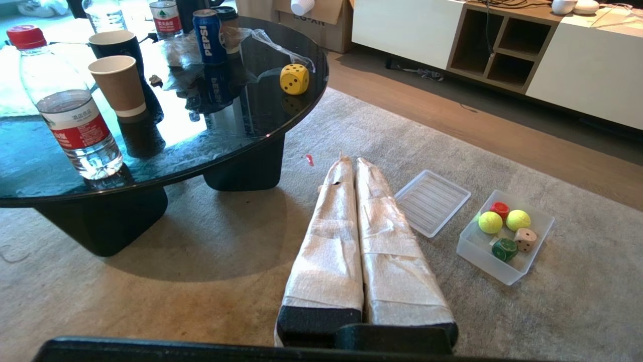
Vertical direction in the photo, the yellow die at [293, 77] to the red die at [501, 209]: down.
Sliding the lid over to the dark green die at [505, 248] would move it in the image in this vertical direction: down.
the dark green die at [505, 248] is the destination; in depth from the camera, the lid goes farther
